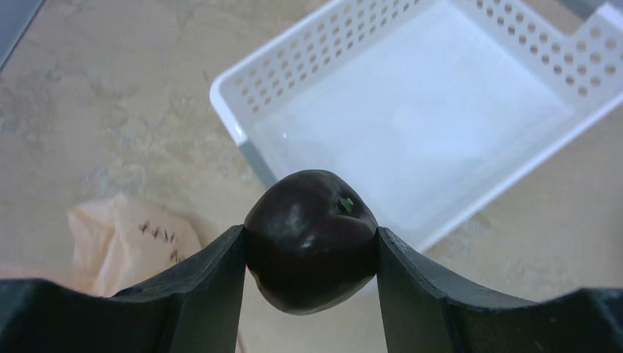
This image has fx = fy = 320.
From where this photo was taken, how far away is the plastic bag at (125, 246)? 25 cm from the camera.
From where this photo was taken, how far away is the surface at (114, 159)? 36 cm from the camera.
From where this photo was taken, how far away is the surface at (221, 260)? 10 cm from the camera.
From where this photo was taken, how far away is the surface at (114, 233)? 26 cm from the camera.
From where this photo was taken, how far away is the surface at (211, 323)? 8 cm from the camera.
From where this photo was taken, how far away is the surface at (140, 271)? 25 cm from the camera.
